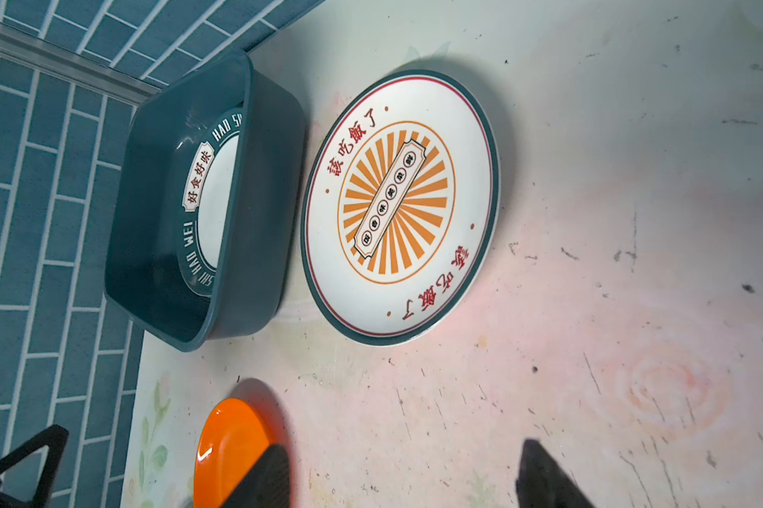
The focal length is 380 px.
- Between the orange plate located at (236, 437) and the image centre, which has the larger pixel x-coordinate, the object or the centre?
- The centre.
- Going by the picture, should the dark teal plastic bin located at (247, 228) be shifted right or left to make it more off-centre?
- Left.
